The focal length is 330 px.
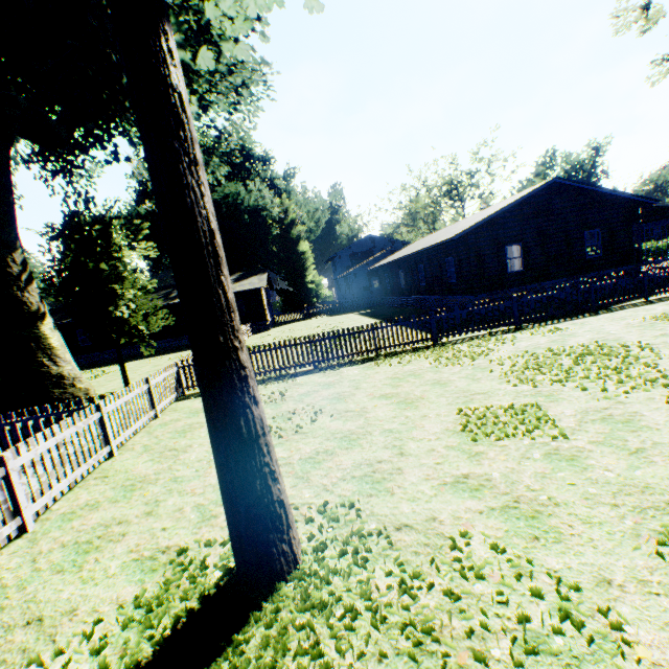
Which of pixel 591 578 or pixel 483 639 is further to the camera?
pixel 591 578

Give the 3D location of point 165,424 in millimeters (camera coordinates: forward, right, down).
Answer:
(9312, -4700, 2517)

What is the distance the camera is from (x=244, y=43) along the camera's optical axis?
8.95 meters

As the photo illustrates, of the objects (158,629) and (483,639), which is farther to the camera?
(158,629)

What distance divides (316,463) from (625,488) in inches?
162

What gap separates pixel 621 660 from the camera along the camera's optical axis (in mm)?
2277

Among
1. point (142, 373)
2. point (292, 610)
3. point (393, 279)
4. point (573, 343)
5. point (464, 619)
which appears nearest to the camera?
point (464, 619)

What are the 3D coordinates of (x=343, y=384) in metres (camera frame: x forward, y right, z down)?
(10.12, 0.27, 1.50)

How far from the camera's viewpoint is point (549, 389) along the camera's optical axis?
696cm

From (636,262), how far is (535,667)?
2619 centimetres

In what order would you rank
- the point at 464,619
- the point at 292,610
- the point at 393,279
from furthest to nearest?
the point at 393,279 → the point at 292,610 → the point at 464,619

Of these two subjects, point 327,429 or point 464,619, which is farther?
point 327,429

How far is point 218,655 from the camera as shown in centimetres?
278

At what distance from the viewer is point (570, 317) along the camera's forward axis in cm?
1378

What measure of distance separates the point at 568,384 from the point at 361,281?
117 ft

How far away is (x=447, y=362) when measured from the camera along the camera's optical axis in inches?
401

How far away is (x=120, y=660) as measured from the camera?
287cm

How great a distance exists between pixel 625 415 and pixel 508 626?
4.48 metres

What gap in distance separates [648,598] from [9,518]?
25.3ft

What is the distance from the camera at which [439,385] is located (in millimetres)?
8453

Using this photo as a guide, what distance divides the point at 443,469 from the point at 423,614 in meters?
2.24

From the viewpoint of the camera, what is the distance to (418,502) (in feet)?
13.9

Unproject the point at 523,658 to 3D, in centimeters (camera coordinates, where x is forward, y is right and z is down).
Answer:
(239, 135, 231)
